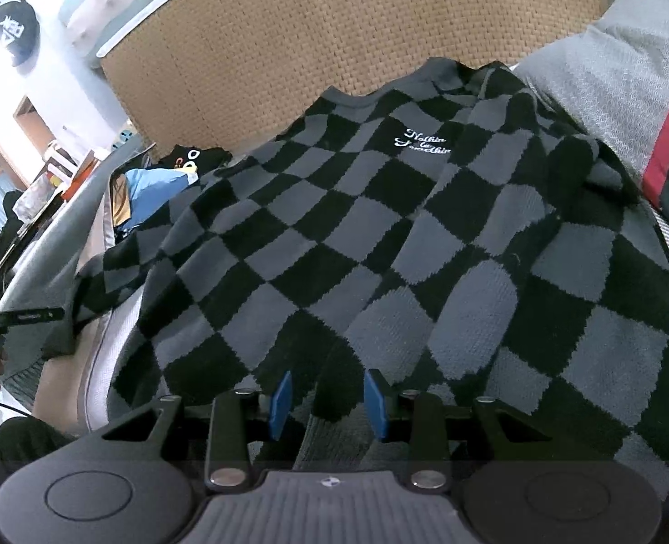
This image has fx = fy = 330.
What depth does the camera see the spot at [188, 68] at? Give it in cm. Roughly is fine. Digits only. 59
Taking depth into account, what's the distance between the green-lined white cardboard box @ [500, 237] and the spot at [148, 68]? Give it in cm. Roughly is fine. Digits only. no green-lined white cardboard box in view
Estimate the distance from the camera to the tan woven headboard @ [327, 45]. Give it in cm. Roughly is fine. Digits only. 53
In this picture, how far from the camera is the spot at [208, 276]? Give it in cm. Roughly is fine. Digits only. 36
